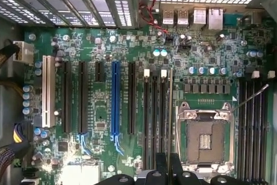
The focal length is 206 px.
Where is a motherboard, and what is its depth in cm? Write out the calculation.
Position in the image: (99, 125)
Opposite edges: (25, 118), (271, 100)
Size in the image = sqrt((271 - 25)^2 + (118 - 100)^2) = 247 px
Real size ≈ 31.9 cm
Depth = focal length * real size / size in the image = 206 * 31.9 / 247 = 26.6 cm
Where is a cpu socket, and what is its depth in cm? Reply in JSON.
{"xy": [205, 139], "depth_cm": 26.7}
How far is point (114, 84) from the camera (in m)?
0.253
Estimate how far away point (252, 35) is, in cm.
27.0
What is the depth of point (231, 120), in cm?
26.8
